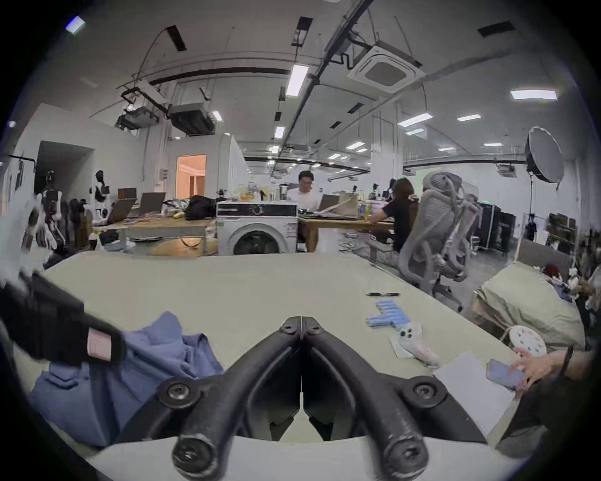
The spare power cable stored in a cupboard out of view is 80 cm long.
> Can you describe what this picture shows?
A robot's black gripper reaches over a pale table with a blue cloth and a few small items on it, in a large workshop-like office where people sit among desks, laptops and a washing machine.
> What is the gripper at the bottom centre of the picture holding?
Nothing, its jaws are empty.
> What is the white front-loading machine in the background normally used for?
It is normally used for washing clothes.
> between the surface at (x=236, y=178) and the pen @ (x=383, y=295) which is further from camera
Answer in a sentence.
As for the surface at (x=236, y=178) and the pen @ (x=383, y=295), the farther away is the surface at (x=236, y=178).
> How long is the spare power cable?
80 cm
